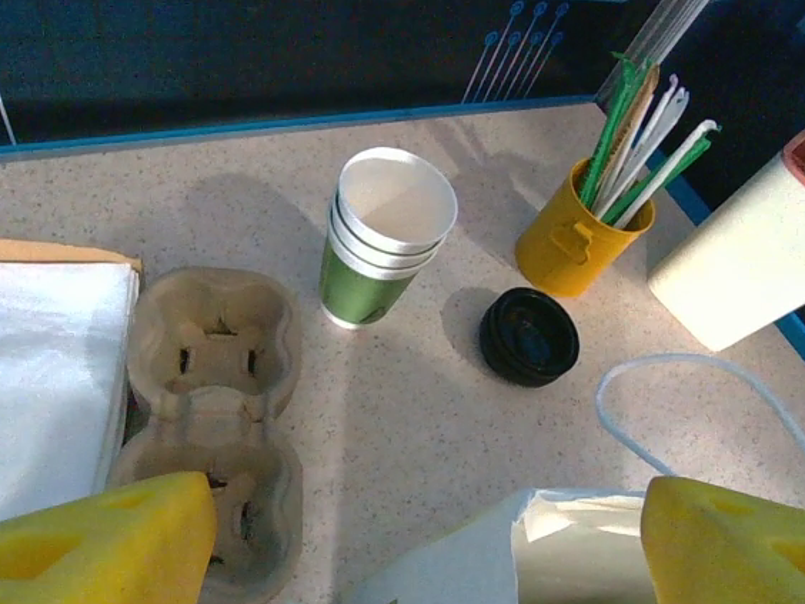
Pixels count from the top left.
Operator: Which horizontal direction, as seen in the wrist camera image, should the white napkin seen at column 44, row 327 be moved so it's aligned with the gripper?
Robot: Right
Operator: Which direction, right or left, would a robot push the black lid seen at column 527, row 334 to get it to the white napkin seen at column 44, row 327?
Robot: Left
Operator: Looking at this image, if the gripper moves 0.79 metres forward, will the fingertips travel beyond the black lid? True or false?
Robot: True
